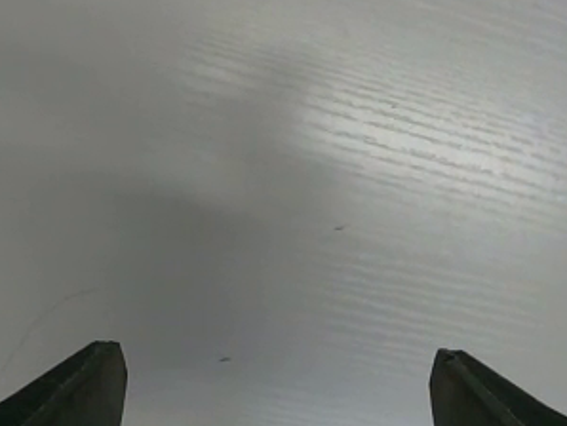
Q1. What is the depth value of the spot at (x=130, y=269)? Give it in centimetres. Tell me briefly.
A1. 27.9cm, roughly.

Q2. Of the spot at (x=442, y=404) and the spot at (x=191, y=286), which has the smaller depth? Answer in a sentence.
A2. I'd say the spot at (x=442, y=404).

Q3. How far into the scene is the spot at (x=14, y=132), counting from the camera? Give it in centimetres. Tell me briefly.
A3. Close to 27.1cm.

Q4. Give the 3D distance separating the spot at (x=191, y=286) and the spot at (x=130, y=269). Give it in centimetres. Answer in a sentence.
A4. It's about 2.3cm.

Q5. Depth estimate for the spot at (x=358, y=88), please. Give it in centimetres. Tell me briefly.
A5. Close to 27.2cm.

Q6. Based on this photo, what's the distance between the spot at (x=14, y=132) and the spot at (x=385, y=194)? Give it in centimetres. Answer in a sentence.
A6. I'd say 13.6cm.

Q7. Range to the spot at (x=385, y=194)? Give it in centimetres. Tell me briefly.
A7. 27.7cm from the camera.

